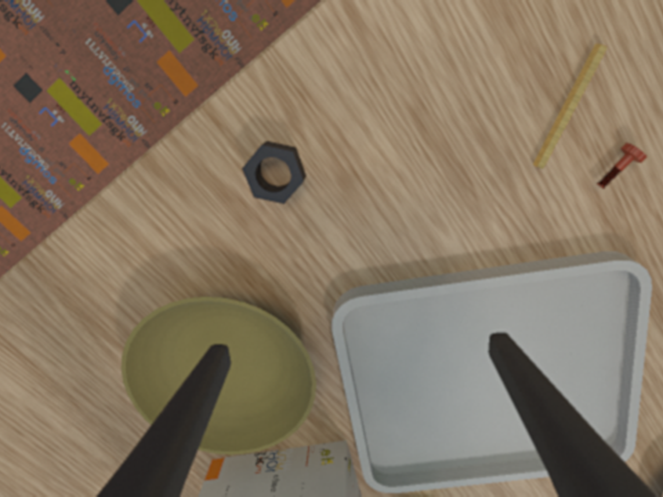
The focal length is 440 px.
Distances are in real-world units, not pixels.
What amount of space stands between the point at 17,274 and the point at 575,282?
0.383m

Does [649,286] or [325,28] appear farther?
[649,286]

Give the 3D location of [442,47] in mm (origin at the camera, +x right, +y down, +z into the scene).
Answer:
(62, -113, 243)

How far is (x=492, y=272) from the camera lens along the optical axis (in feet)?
0.937

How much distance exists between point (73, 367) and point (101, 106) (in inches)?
37.89

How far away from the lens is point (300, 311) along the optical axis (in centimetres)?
31.3

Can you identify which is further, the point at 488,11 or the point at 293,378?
the point at 293,378

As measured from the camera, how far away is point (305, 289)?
1.005 feet

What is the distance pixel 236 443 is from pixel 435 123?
0.881 feet

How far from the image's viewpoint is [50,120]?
1132 mm

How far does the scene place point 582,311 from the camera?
0.980ft

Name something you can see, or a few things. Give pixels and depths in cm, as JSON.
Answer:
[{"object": "tray", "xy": [450, 377], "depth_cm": 32.5}, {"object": "nut", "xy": [263, 184], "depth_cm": 26.9}, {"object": "bolt", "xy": [622, 163], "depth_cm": 25.3}, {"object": "bowl", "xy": [253, 383], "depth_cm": 33.4}]

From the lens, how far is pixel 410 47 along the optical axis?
0.244 meters

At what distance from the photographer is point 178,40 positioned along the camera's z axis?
1.044 m

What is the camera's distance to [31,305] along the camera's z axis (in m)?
0.322

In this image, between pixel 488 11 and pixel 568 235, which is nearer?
pixel 488 11

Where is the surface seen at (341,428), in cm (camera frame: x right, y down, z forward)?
(0.9, 14.5, 35.3)

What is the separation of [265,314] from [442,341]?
0.421 feet
